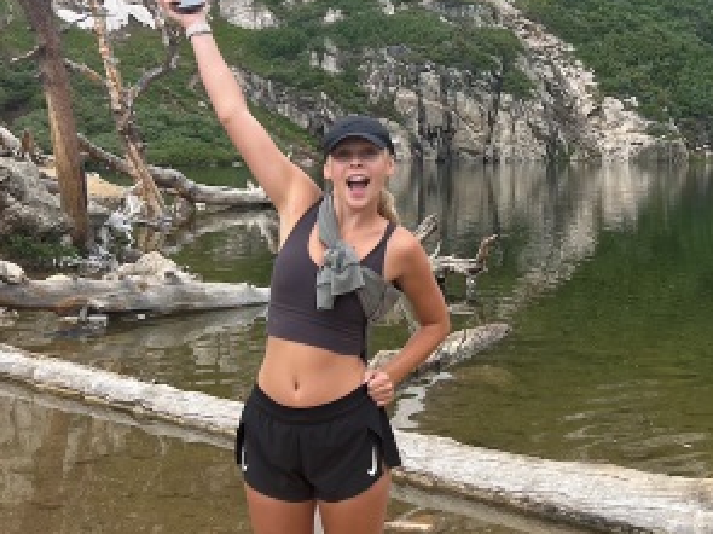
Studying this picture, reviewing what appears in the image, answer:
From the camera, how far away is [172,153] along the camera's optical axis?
6465 centimetres

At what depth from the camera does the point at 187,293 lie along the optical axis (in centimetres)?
1952

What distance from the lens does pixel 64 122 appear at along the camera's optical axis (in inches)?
898

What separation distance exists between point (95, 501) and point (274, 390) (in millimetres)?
6017

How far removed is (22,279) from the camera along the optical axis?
57.8 feet

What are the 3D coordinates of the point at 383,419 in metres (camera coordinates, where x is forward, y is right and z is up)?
(4.56, 0.13, -0.66)

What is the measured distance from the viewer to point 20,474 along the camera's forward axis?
10.8m

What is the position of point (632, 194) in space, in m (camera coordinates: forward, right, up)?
(54.54, 15.36, 4.01)

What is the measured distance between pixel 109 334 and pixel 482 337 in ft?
20.7

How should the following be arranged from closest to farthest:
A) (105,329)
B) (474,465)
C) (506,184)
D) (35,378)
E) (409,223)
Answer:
1. (474,465)
2. (35,378)
3. (105,329)
4. (409,223)
5. (506,184)

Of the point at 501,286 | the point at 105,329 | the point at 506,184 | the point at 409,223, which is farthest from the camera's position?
the point at 506,184

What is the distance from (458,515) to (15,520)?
12.6 feet

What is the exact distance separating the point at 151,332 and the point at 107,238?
23.9 ft

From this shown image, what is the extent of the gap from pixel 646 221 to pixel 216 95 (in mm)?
37784

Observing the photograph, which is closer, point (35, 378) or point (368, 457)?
point (368, 457)

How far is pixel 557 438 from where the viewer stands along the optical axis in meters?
12.5

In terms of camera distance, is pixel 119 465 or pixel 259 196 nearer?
pixel 119 465

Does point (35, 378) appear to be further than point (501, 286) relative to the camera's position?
No

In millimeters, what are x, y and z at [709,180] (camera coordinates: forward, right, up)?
(65417, 23857, 5818)

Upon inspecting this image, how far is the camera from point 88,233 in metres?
24.0

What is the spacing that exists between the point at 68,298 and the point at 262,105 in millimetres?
63515

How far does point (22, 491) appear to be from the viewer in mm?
10266

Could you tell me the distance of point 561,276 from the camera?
26.2 metres
